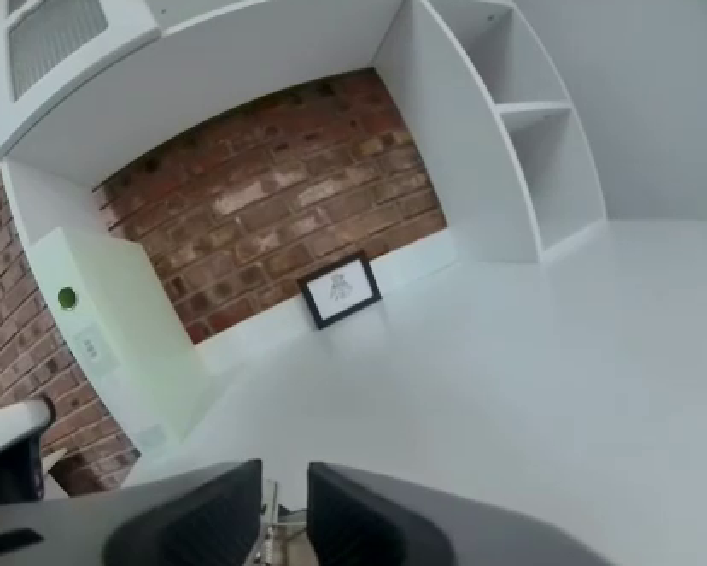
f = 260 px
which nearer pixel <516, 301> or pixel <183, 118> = pixel <516, 301>
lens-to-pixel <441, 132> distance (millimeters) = 505
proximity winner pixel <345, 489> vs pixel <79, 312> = pixel <345, 489>
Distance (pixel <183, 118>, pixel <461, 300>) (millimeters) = 607
